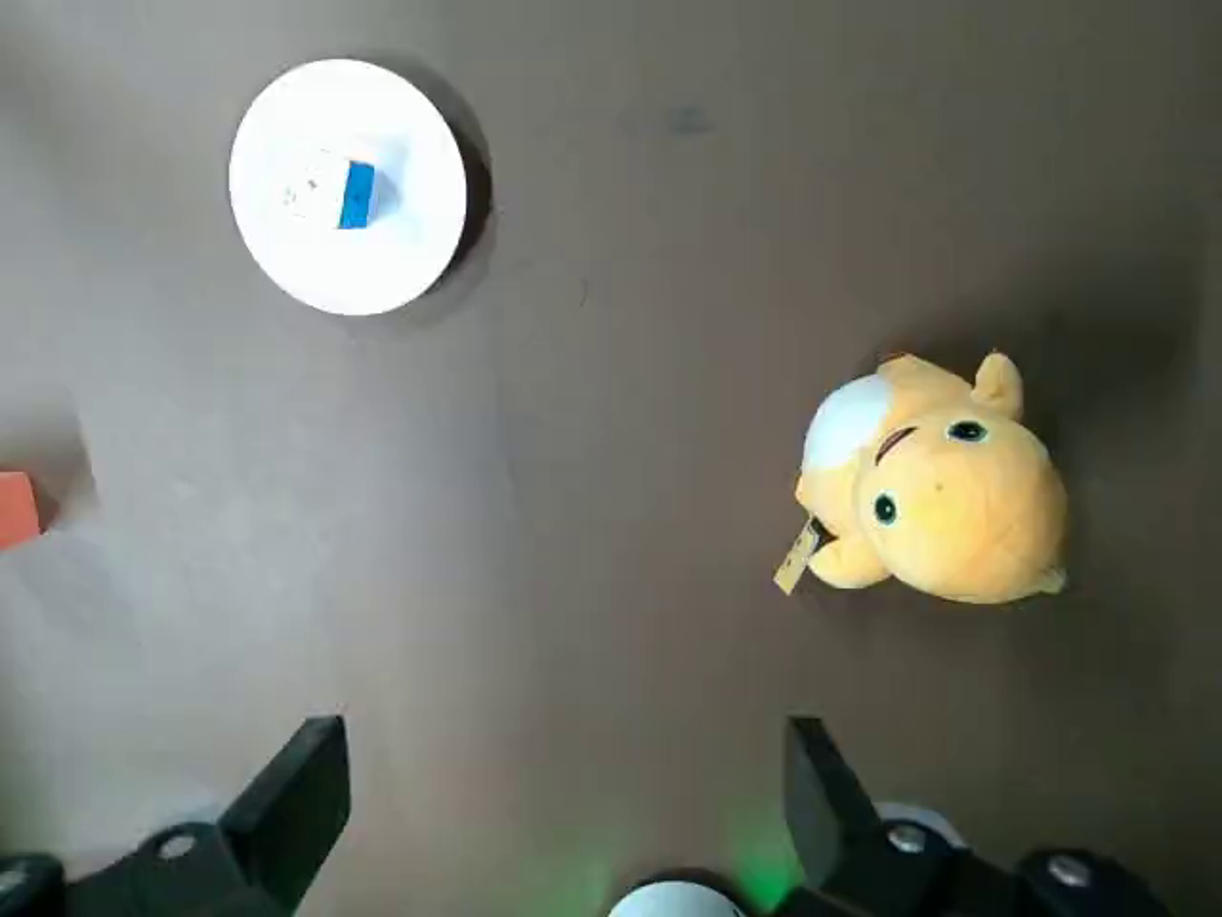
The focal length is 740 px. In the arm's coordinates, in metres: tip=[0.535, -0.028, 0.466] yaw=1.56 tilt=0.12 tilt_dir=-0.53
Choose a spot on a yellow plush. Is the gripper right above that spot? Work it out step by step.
Yellow plush: at (927, 488)
Going straight down, the gripper lands at: (638, 405)
Offset right in the picture ≈ 0.161 m
Offset up in the picture ≈ -0.015 m
Picture right, in the arm's axes = (cos(yaw), sin(yaw)) = (cos(1.56), sin(1.56)) = (0.011, 1.000)
Picture up, in the arm's axes = (-sin(yaw), cos(yaw)) = (-1.000, 0.011)
Move = offset right · picture right + offset up · picture up = 0.161 · (0.011, 1.000) + (-0.015) · (-1.000, 0.011) = (0.017, 0.161) m
New position = tip + move = (0.535, -0.028) + (0.017, 0.161) = (0.552, 0.133) m
Distance to move = √(0.017² + 0.161²) = 0.162 m
Lined up (within 0.02 m)? 0.162 ≥ 0.02, so no
